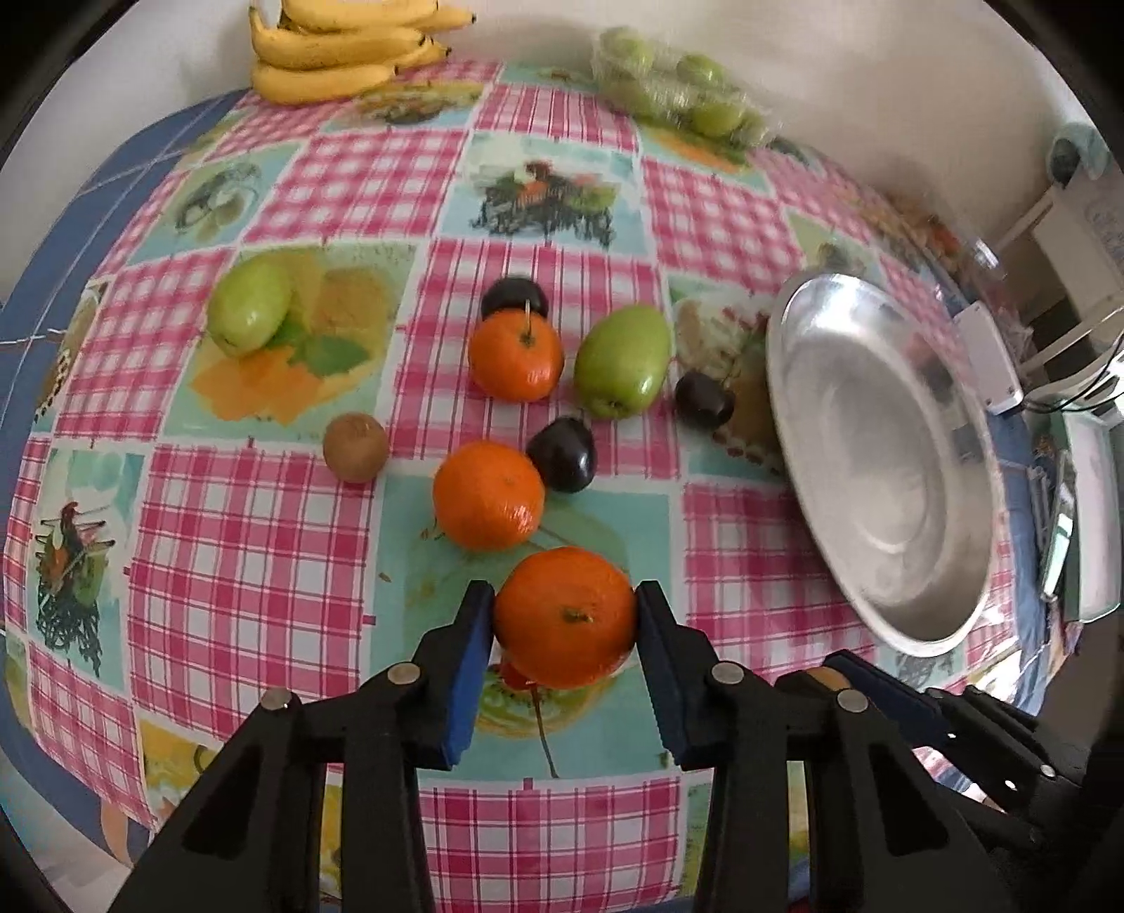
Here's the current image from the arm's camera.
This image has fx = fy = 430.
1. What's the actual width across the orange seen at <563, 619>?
~3.7 cm.
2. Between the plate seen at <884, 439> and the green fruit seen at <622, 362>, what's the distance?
~19.0 cm.
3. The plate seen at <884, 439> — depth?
~21.3 cm.
